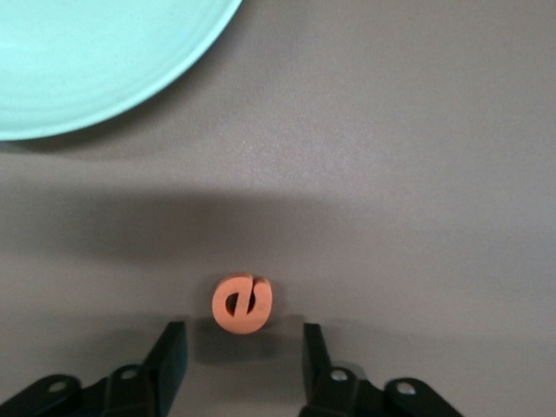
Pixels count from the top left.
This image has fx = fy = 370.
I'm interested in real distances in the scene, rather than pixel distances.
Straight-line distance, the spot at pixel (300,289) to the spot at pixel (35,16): 16.4 centimeters.
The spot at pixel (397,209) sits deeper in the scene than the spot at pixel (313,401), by 6.9 centimeters.
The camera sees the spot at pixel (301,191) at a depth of 16.5 centimeters.
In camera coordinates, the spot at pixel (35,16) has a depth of 15.1 centimeters.
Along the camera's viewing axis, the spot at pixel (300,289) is 16.7 centimeters out.
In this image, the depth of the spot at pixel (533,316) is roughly 17.7 centimeters.
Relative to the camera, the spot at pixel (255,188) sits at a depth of 16.4 centimeters.
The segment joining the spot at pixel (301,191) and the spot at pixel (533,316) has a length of 12.8 centimeters.
